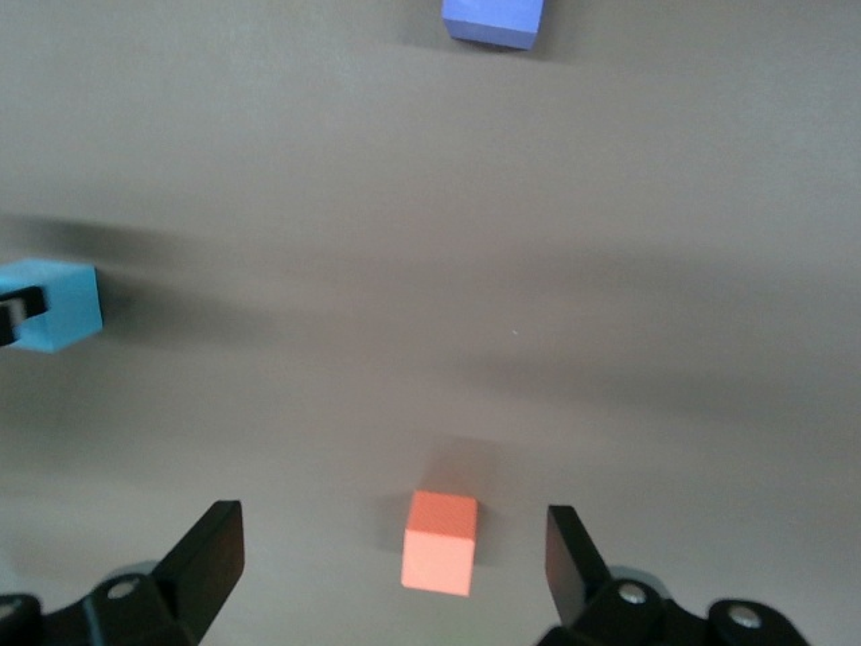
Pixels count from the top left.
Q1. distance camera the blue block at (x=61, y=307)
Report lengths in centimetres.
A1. 43.1 cm

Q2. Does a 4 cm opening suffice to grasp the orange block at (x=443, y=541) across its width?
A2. no

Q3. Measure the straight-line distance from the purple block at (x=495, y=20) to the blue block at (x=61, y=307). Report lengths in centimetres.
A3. 40.6 cm

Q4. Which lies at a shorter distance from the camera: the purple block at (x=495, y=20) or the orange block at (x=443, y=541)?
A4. the purple block

